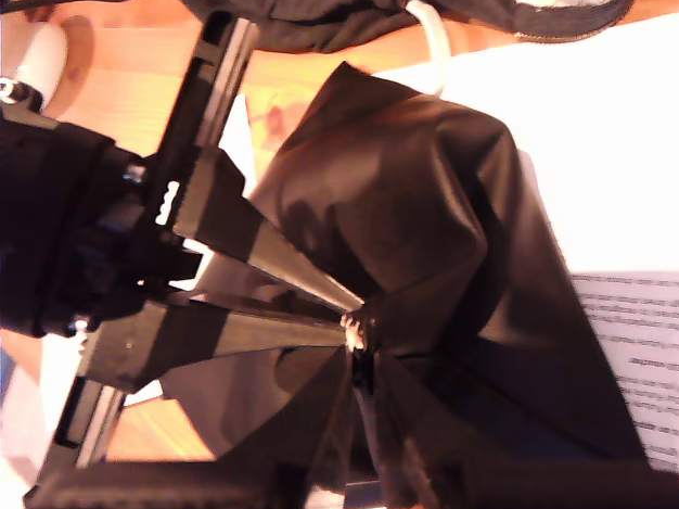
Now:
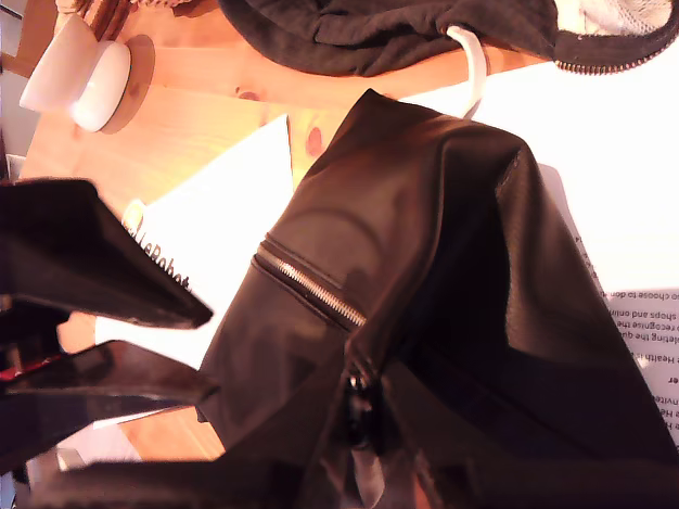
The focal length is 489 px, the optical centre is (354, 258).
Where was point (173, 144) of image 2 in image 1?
[119, 129]
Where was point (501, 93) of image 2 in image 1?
[463, 67]
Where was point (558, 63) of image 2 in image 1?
[518, 35]
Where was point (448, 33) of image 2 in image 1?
[407, 8]
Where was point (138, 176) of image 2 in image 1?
hidden
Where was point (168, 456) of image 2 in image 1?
[132, 452]
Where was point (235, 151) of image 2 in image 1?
hidden
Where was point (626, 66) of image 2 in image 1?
[583, 36]
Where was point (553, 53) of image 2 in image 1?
[513, 25]
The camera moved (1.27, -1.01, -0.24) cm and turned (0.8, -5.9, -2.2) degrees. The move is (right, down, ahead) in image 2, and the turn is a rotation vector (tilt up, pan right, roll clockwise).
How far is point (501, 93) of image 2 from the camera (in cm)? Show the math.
Match in image 1: (463, 67)
Lens distortion: small
Corrected for the turn = (463, 67) rotated by (-0.8, 5.9, 2.2) degrees = (524, 75)
Parallax in x = 524 - 501 = 23 px
Pixels from centre = 524 - 354 = 170 px
Depth = (focal length · move right - pixels from centre · move ahead) / parallax = (489 · 1.27 - 170 · (-0.24)) / 23 = (621.03 - (-40.8)) / 23 = 661.83 / 23 = 28.8 cm
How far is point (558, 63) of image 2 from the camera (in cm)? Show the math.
Match in image 1: (518, 35)
Lens distortion: small
Corrected for the turn = (518, 35) rotated by (-0.8, 5.9, 2.2) degrees = (584, 42)
Parallax in x = 584 - 558 = 26 px
Pixels from centre = 584 - 354 = 230 px
Depth = (focal length · move right - pixels from centre · move ahead) / parallax = (489 · 1.27 - 230 · (-0.24)) / 26 = (621.03 - (-55.2)) / 26 = 676.23 / 26 = 26.0 cm
